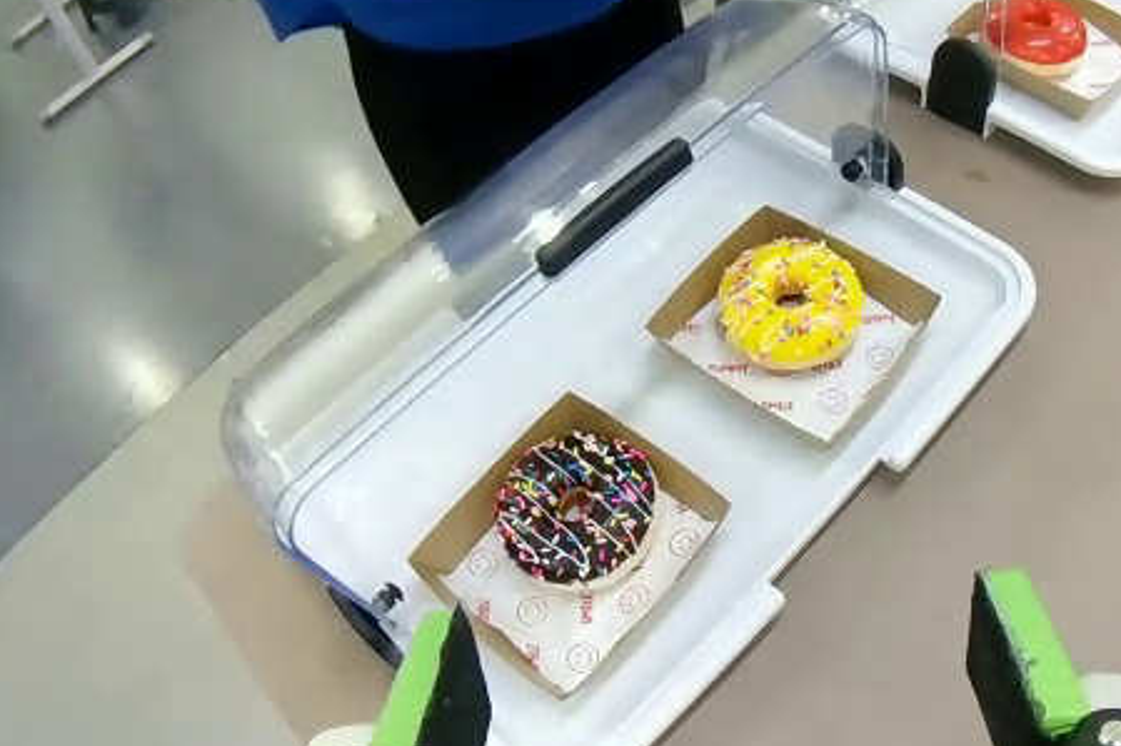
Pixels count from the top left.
The real-world width of the yellow donut at (x=787, y=298) is close to 0.09 meters.
From the viewpoint of this photo, the sprinkled chocolate donut at (x=577, y=495) is 0.50 meters away.
The tray at (x=360, y=510) is at a depth of 0.55 meters.
